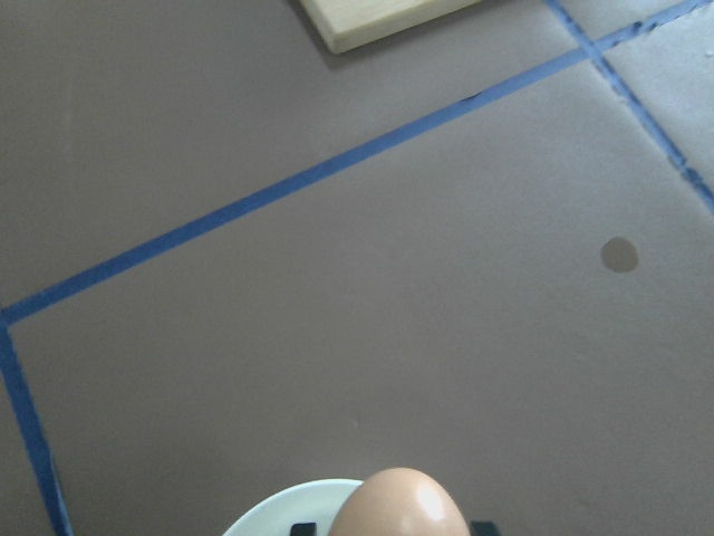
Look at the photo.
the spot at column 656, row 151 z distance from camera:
34.0 cm
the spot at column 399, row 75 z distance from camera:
34.2 cm
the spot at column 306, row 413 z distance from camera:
26.7 cm
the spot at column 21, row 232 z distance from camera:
28.6 cm
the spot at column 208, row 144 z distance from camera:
31.3 cm
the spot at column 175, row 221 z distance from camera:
29.6 cm
